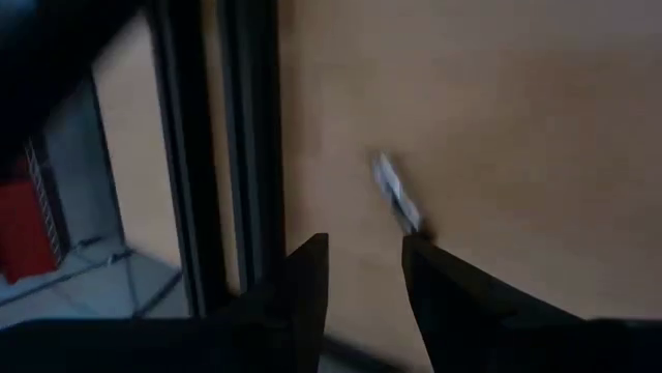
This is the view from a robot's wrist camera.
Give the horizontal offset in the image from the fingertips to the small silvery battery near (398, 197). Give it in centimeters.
2.0 centimeters to the right, approximately.
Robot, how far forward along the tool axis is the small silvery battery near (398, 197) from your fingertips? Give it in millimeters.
Approximately 48 millimeters.
